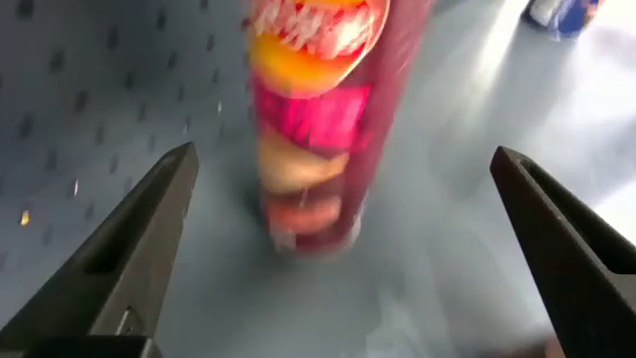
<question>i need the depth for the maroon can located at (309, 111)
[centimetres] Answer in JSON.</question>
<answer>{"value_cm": 13.7}</answer>
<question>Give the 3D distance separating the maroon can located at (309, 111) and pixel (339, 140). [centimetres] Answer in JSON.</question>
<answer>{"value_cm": 1.9}</answer>
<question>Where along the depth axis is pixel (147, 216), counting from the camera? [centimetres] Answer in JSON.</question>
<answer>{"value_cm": 9.3}</answer>
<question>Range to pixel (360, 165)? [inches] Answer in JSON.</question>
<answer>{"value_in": 6.5}</answer>
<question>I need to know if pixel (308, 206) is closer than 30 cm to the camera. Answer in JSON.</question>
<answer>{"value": true}</answer>
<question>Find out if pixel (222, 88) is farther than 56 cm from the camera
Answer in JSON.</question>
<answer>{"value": false}</answer>
